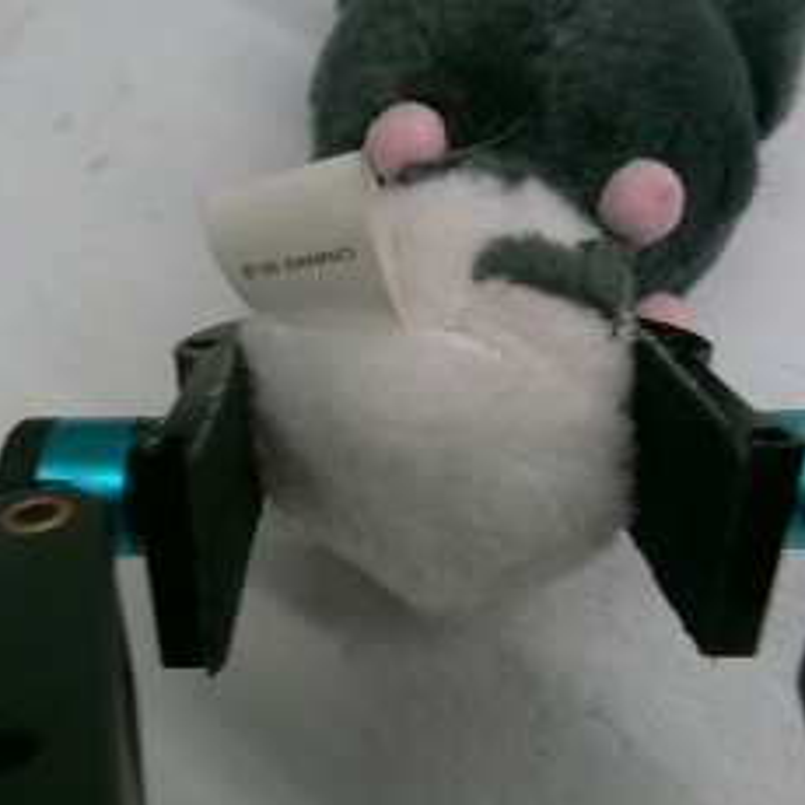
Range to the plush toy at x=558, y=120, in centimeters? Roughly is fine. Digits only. 10
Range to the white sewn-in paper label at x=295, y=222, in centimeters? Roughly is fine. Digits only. 9
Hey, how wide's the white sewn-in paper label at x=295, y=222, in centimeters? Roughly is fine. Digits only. 2
